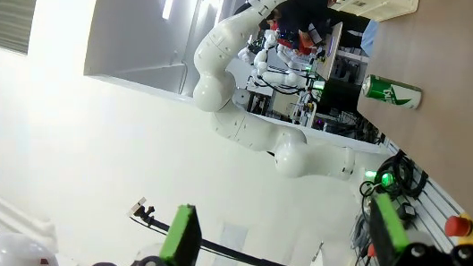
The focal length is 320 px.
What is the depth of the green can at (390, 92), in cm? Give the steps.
Actual size ≈ 5.1 cm
Endpoints: (388, 102), (394, 80)
Apparent size = √((394 − 388)² + (102 − 80)²) = 23 px
Distance = focal length × actual size ÷ apparent size = 320 × 5.1 ÷ 23 = 71.0 cm
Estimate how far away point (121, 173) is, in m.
2.09
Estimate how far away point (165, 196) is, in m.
2.02
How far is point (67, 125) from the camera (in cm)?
219.2
